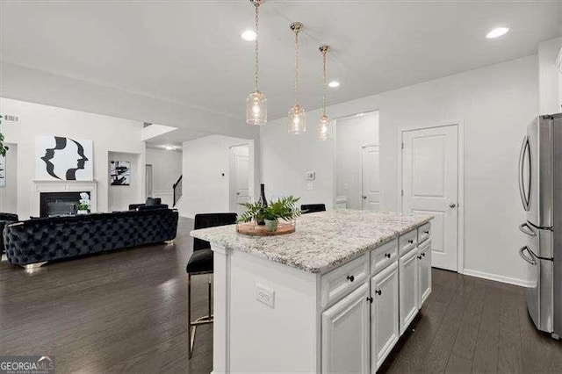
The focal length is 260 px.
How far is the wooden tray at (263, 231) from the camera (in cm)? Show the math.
Opposite edges: (236, 229), (295, 228)
Real span ≈ 39.6 cm
Span in pixels = √((295 - 236)² + (229 - 228)²) = 59 px
Distance = focal length × real span / span in pixels = 260 × 39.6 / 59 = 174.5 cm
